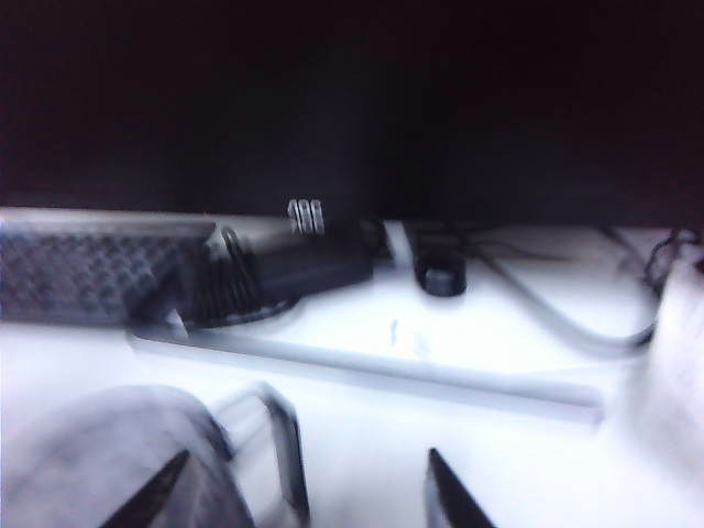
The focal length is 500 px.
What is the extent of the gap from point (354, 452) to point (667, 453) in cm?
16.3

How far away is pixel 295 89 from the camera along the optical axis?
277 millimetres

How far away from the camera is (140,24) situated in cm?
28.3

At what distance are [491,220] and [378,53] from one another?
11.1 centimetres

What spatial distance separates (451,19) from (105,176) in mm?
253

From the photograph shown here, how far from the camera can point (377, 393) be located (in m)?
0.31

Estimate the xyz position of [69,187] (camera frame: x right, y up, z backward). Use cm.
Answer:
(-20.9, 5.4, -36.4)

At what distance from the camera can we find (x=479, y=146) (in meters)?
0.27

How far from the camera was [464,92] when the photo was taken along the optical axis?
0.25 m

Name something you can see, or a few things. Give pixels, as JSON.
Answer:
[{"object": "black cup", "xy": [100, 468]}]

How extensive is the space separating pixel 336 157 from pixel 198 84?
0.296 ft

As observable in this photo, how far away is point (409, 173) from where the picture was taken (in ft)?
0.94

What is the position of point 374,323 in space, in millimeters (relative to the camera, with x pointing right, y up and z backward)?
(12, -46, -373)

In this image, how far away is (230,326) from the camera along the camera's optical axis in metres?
0.38

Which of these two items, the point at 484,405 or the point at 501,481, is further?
the point at 484,405

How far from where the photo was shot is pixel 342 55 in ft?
0.85

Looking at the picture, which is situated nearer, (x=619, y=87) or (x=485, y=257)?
(x=619, y=87)

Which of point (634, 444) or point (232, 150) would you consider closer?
point (634, 444)
